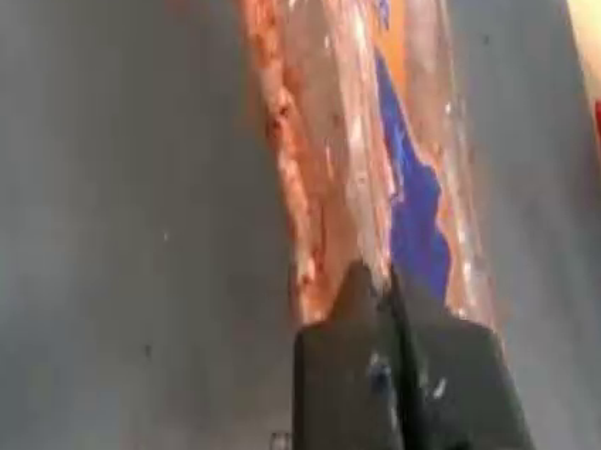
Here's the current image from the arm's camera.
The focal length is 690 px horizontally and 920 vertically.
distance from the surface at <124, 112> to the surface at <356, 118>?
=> My estimate is 2.4 inches.
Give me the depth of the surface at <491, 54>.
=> It's 14.1 inches away.
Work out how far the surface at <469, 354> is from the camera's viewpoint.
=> I'd estimate 4.7 inches.
